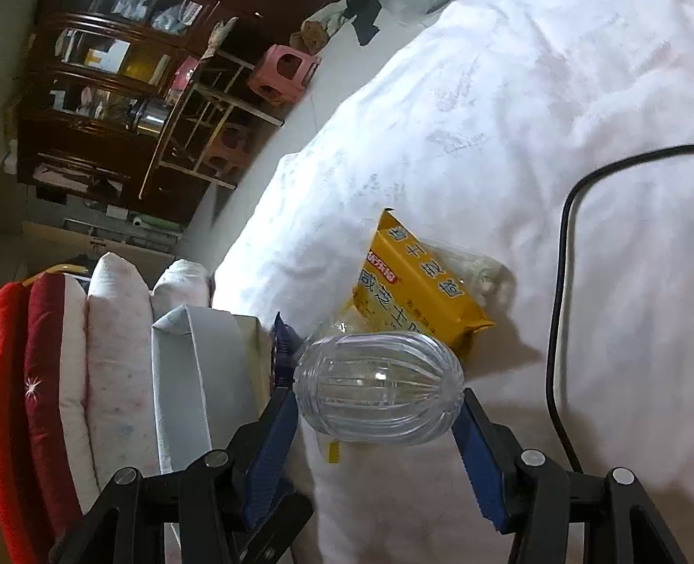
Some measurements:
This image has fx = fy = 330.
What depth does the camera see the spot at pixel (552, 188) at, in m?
0.150 meters
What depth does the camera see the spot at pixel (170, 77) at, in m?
1.492 meters
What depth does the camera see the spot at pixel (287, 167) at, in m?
0.417 meters
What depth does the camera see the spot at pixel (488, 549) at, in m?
0.127 meters
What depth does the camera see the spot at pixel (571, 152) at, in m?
0.143 meters
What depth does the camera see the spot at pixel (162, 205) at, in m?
2.335 meters
